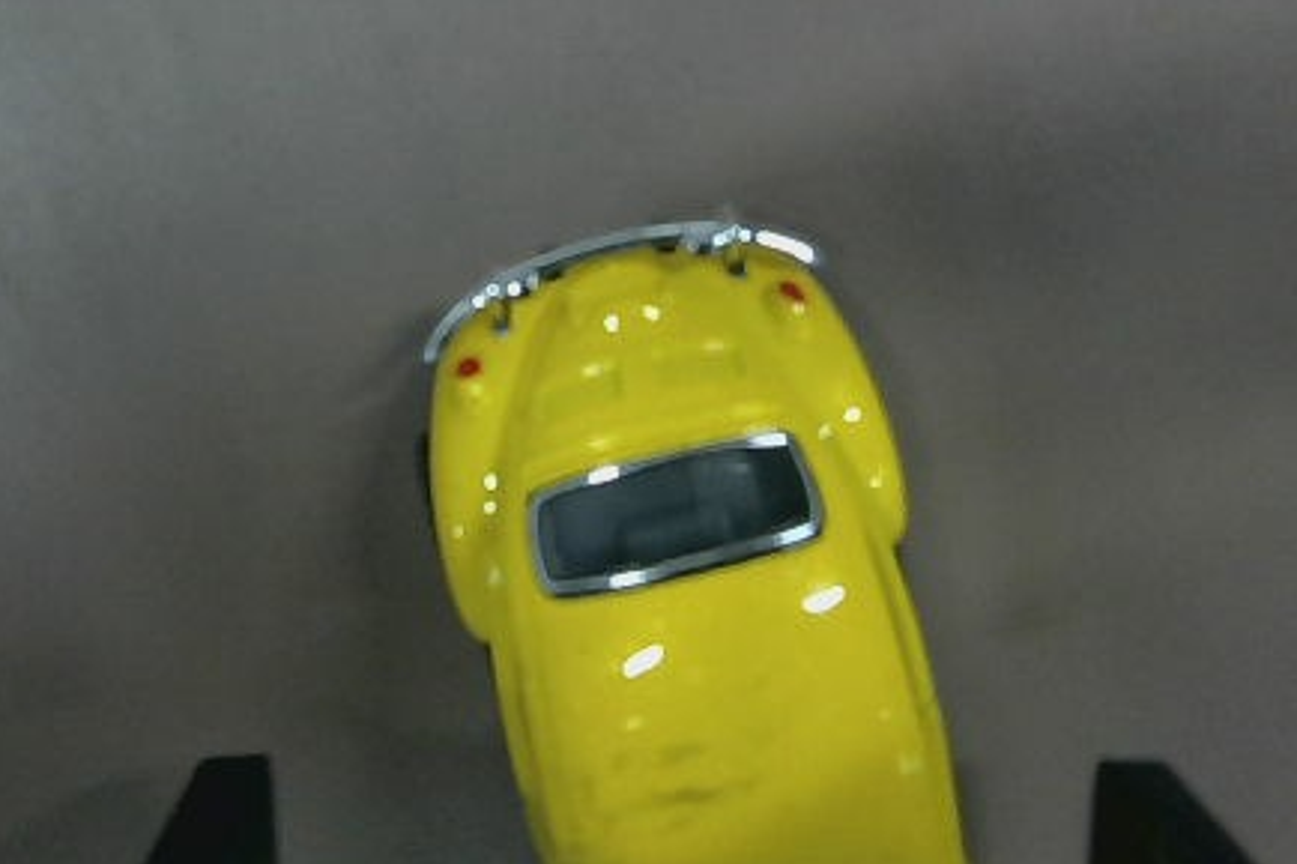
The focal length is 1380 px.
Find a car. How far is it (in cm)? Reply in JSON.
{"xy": [670, 497], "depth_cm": 12.7}
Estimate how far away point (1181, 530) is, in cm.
15.7
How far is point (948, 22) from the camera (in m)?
0.148
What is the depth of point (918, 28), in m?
0.148
